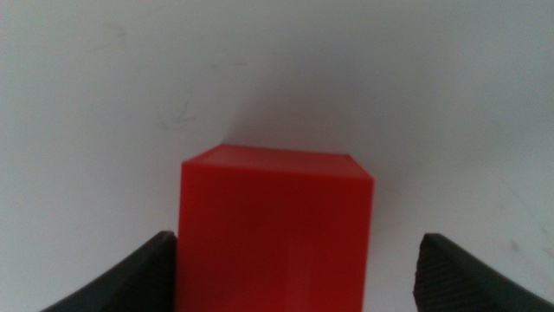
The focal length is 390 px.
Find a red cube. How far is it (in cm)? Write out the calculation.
Pixel: (275, 204)
Edges: (179, 227), (368, 238)
Size in the image = sqrt((368 - 179)^2 + (238 - 227)^2) = 189 px
Real size: about 4.9 cm
Distance = focal length * real size / size in the image = 390 * 4.9 / 189 = 10.1 cm
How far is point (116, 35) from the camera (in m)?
0.147
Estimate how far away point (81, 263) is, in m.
0.154
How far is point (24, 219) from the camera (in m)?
0.154
